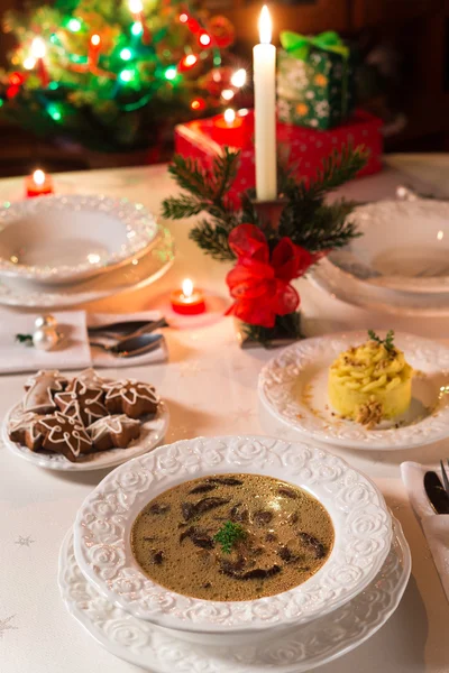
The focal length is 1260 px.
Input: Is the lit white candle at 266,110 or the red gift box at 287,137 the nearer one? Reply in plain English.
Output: From the camera's viewpoint, the closer of the lit white candle at 266,110 and the red gift box at 287,137 is the lit white candle.
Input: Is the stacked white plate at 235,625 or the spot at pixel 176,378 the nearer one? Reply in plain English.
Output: From the camera's viewpoint, the closer of the stacked white plate at 235,625 and the spot at pixel 176,378 is the stacked white plate at 235,625.
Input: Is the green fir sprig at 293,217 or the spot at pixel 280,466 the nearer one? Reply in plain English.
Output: From the camera's viewpoint, the closer of the green fir sprig at 293,217 and the spot at pixel 280,466 is the spot at pixel 280,466.
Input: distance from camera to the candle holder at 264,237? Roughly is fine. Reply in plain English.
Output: From where the picture was taken, the candle holder at 264,237 is about 1.4 m away.
